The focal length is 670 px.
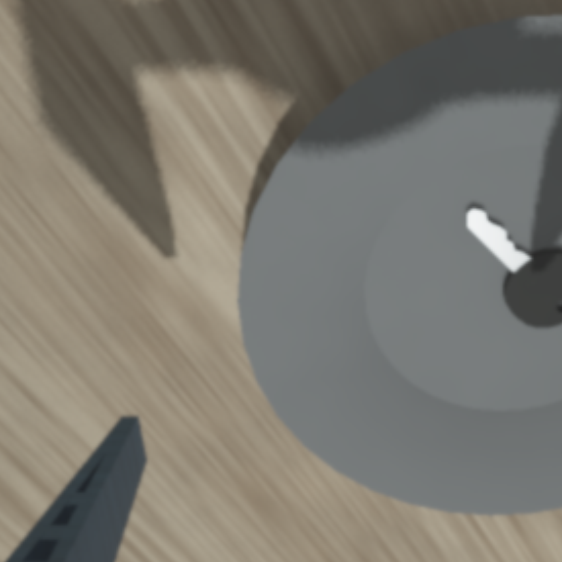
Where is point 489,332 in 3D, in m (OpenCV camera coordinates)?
(0.063, 0.015, 0.198)

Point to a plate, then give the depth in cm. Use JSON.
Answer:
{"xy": [548, 164], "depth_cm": 17.0}

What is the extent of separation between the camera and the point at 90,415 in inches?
9.15

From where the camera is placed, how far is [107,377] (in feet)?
0.734

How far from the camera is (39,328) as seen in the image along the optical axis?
21.6cm

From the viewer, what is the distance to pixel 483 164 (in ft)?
0.562

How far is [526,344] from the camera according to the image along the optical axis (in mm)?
200

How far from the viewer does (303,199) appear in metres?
0.172

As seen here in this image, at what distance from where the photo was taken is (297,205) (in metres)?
0.173

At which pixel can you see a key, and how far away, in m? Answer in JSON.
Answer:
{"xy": [536, 276], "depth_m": 0.184}

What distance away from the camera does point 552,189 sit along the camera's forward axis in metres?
0.173
